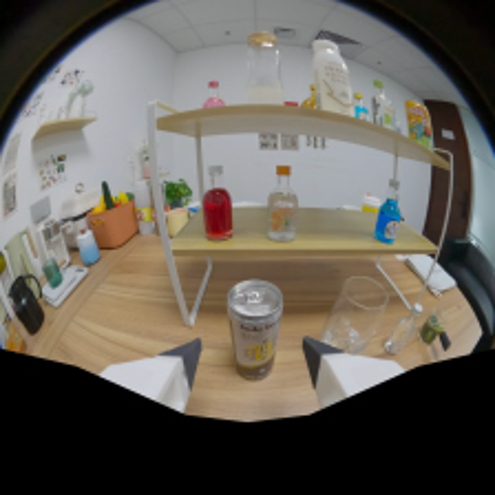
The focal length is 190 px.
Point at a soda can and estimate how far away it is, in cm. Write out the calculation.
Location: (255, 306)
Edges: (230, 330), (277, 330)
Apparent size = 277 - 230 = 47 px
True size ≈ 4.5 cm
Depth = focal length · true size / apparent size = 190 · 4.5 / 47 = 18.2 cm
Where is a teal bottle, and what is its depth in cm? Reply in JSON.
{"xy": [390, 217], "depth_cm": 22.7}
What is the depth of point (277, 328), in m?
0.180
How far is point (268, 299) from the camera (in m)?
0.176
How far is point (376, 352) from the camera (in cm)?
23.6
